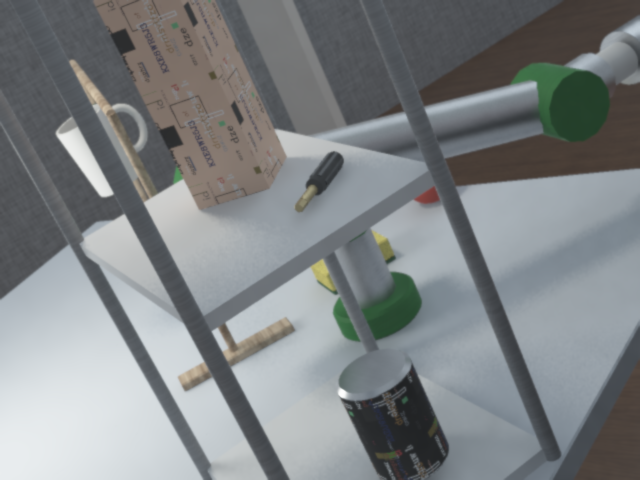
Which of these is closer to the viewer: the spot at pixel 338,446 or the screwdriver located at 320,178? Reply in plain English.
The screwdriver located at 320,178, by the look of it.

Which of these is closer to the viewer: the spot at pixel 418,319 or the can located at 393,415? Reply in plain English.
The can located at 393,415, by the look of it.

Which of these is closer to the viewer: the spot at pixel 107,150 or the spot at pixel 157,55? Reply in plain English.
The spot at pixel 107,150, by the look of it.

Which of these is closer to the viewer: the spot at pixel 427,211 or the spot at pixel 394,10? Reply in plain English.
The spot at pixel 427,211, by the look of it.

